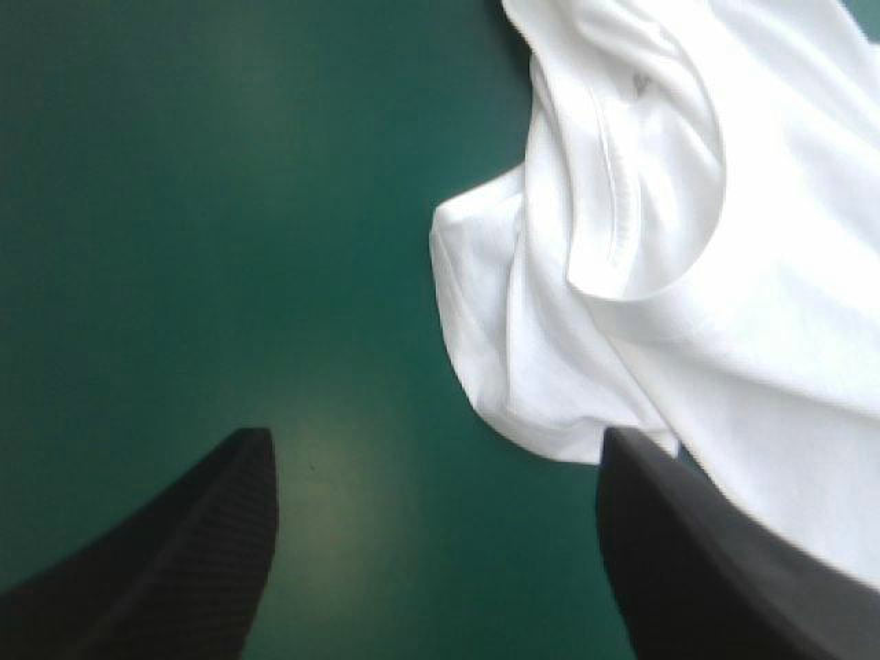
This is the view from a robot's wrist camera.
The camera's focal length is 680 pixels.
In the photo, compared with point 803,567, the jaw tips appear higher.
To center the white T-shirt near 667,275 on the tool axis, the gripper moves 10.1cm to the right and 2.4cm down.
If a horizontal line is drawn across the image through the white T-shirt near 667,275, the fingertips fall below it.
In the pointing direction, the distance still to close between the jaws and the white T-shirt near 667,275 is 17.7cm.
